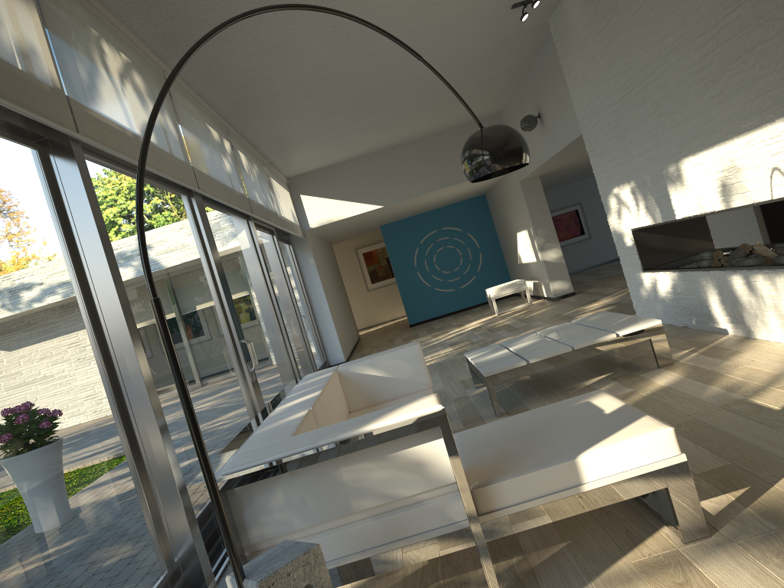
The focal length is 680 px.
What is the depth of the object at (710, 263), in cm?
540.5
